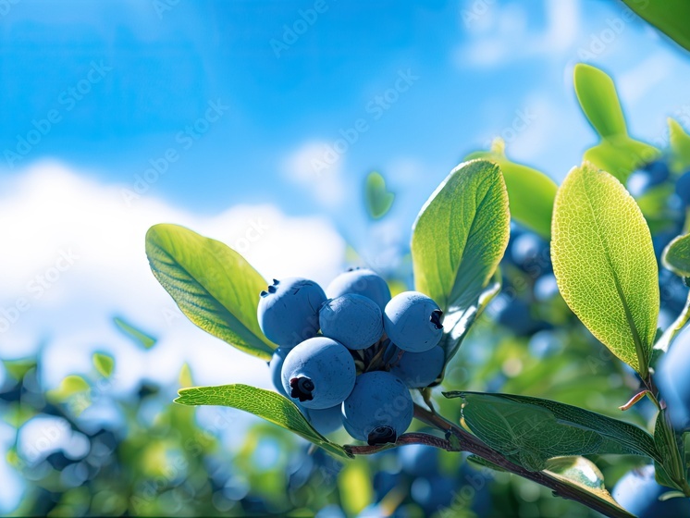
the green leaf at (606,263) depth: 14.0 centimetres.
the green leaf at (606,263) overall length: 3.9 centimetres.
the blueberry cluster at (352,351) breadth: 3.7 centimetres.
estimated width of the green leaf at (606,263): 1.8 centimetres.
